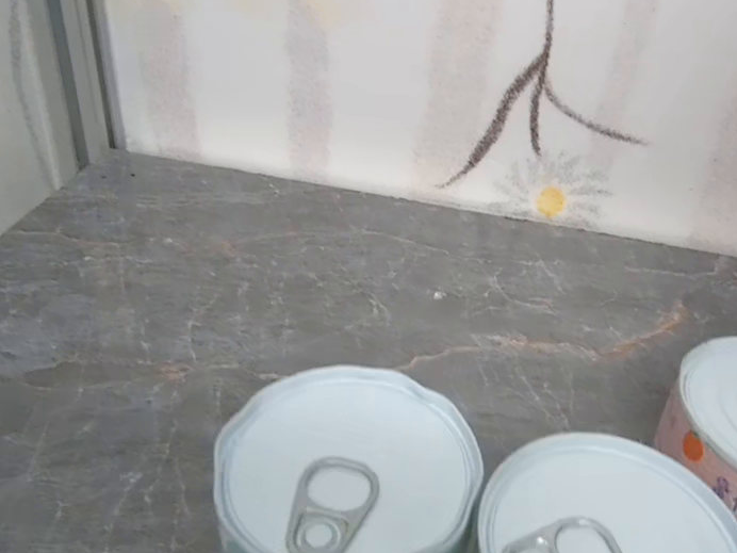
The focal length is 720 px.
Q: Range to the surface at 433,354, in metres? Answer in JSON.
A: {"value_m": 0.34}
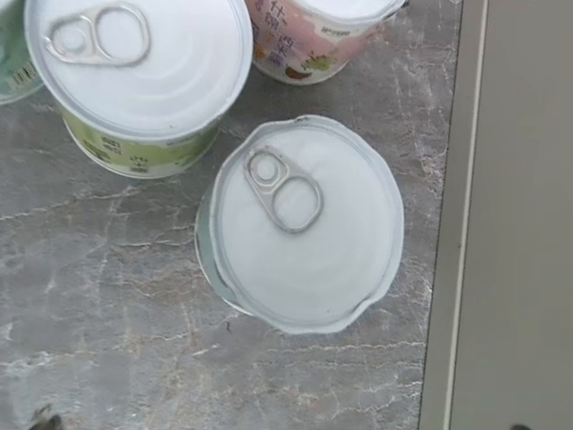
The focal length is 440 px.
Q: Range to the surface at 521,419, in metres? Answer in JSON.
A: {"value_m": 0.18}
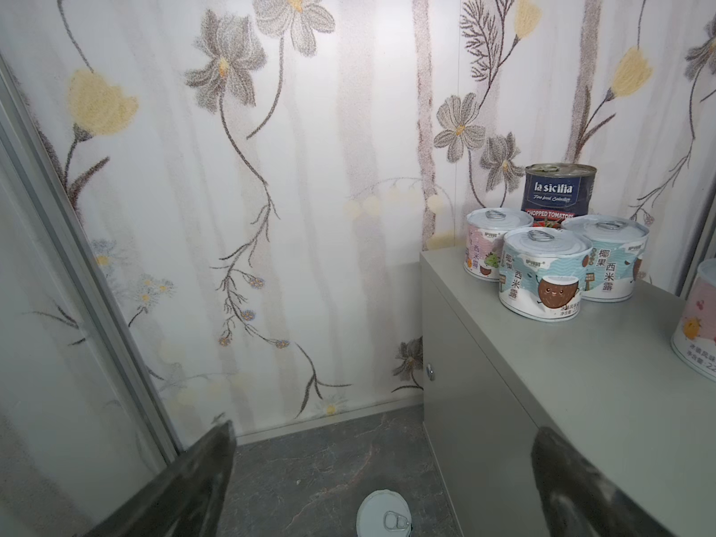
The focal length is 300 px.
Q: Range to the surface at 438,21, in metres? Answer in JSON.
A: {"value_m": 0.44}
